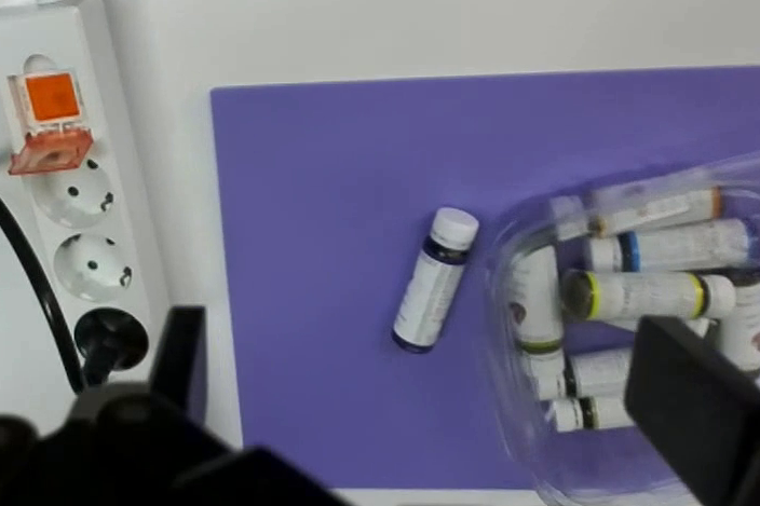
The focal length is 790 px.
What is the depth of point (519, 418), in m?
0.46
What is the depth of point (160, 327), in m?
0.44
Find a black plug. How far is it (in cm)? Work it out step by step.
Location: (111, 337)
Edges: (103, 308), (118, 370)
Span in the image = √((118 − 103)² + (370 − 308)²) = 64 px
Real span ≈ 3.5 cm
Distance from the camera = focal length × real span / span in the image = 790 × 3.5 / 64 = 43.2 cm
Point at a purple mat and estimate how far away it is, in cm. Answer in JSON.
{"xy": [325, 180], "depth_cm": 42.2}
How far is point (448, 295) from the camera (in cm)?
42.4
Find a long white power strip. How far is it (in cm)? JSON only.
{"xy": [122, 139], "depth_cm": 39.9}
